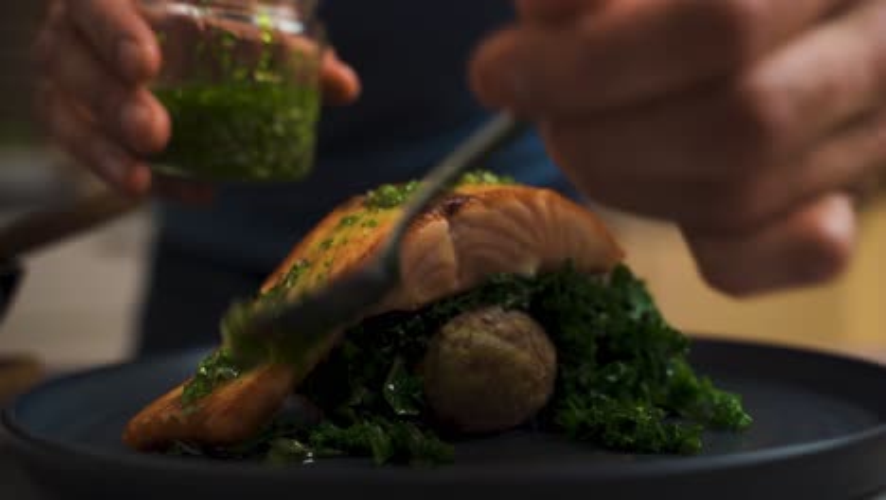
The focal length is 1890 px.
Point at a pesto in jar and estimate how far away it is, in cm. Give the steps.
Pixel: (241, 131)
Opposite edges: (173, 133), (315, 125)
Size in the image = √((315 − 173)² + (133 − 125)²) = 142 px
True size ≈ 5.1 cm
Depth = focal length × true size / size in the image = 1890 × 5.1 / 142 = 67.9 cm
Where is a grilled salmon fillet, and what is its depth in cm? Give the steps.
Pixel: (426, 279)
Opposite edges: (124, 434), (559, 196)
Size in the image = √((559 − 124)² + (434 − 196)²) = 496 px
True size ≈ 15.8 cm
Depth = focal length × true size / size in the image = 1890 × 15.8 / 496 = 60.2 cm
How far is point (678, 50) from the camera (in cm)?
42.2
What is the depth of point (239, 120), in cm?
67.6
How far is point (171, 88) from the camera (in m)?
0.683
